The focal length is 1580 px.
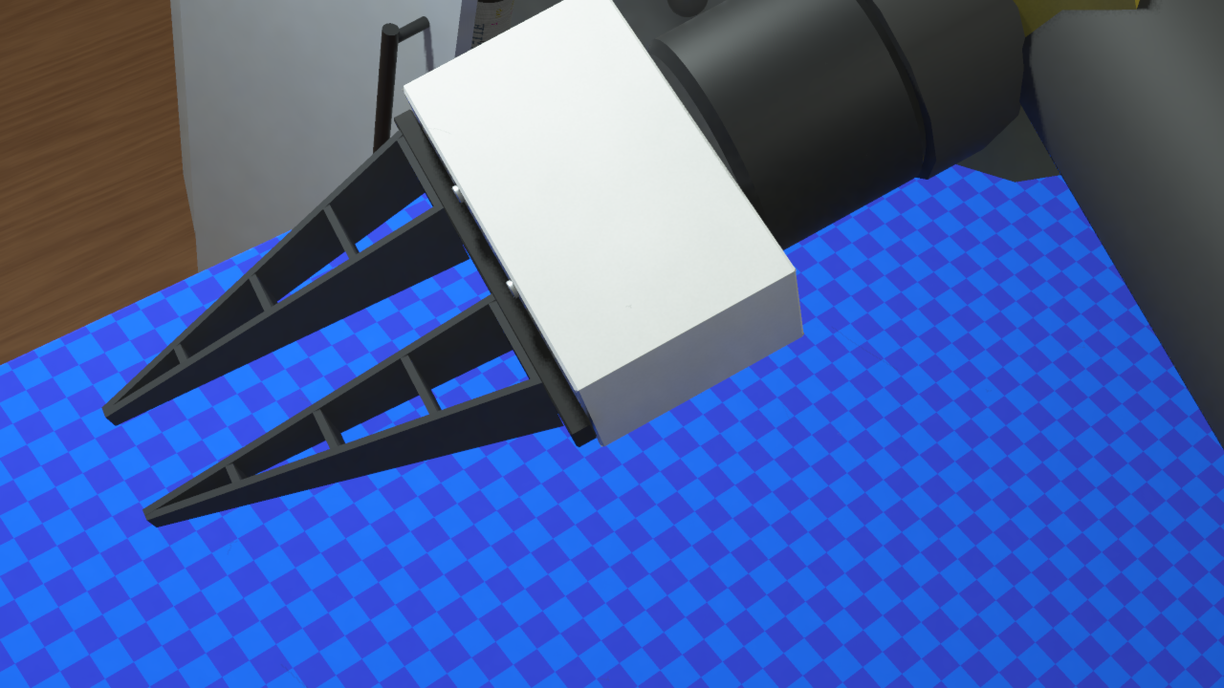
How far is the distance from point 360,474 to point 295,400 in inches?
10.86

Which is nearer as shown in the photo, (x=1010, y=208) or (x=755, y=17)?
(x=755, y=17)

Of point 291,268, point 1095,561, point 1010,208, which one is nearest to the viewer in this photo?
point 291,268

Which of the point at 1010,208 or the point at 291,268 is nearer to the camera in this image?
the point at 291,268

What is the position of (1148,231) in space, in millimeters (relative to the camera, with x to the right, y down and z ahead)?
(125, -26, 367)

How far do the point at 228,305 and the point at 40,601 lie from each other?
242 millimetres

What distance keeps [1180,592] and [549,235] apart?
0.43 meters

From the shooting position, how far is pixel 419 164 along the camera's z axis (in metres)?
0.43

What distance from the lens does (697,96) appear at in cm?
40.5

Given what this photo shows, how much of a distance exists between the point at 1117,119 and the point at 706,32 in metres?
0.11

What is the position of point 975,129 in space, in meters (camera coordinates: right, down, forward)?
(0.097, -0.057, 0.421)

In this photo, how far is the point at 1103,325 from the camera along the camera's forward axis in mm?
791

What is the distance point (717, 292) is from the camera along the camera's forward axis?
1.296ft

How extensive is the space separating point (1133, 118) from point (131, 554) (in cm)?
43.1

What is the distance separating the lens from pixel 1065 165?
401 millimetres

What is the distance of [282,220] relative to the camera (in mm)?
1336

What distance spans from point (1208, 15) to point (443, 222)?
7.89 inches

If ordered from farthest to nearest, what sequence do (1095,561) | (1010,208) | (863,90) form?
1. (1010,208)
2. (1095,561)
3. (863,90)

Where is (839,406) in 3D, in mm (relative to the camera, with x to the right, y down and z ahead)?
(106, 29, 734)

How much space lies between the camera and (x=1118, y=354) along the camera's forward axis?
782 mm

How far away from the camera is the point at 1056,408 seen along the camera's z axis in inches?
29.75

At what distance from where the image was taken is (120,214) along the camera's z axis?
5.357 feet
